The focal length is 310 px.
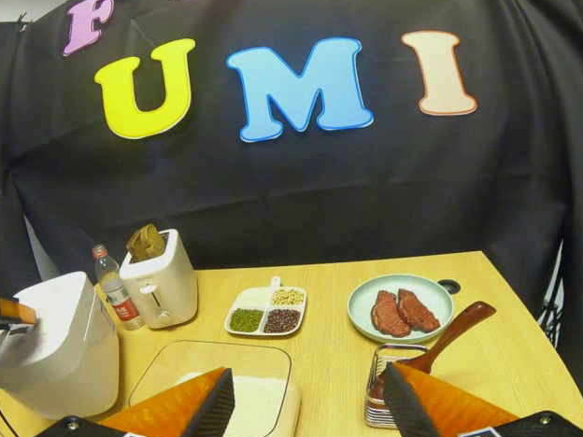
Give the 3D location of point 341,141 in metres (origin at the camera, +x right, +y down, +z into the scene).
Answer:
(0.124, -0.223, 0.737)

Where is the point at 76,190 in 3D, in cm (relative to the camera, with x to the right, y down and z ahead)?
(-71.8, -12.8, 81.6)

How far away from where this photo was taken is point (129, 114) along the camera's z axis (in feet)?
2.425

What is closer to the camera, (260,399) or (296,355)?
(260,399)

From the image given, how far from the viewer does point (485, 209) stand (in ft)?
2.370

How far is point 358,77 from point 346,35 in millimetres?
144

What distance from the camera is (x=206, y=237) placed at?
0.869m

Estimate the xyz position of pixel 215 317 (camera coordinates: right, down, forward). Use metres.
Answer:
(-0.168, 0.239, 0.609)

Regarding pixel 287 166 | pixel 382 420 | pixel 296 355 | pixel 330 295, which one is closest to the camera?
pixel 382 420

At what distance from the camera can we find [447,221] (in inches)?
29.78

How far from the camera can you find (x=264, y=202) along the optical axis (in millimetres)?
817

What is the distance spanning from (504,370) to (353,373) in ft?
0.825

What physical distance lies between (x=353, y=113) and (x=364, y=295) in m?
0.499

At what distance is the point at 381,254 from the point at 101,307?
72.2cm

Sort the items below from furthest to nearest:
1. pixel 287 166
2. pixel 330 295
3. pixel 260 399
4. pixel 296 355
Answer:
pixel 287 166 > pixel 330 295 > pixel 296 355 > pixel 260 399

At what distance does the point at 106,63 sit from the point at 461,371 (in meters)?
1.215

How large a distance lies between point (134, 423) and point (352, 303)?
1.714 feet

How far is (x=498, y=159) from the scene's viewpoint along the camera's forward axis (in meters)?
0.669

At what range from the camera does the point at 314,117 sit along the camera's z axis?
2.389ft

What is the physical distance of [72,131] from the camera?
2.469 feet

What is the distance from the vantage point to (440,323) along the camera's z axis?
450 millimetres

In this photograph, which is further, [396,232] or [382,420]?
[396,232]

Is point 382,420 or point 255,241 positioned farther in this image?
point 255,241
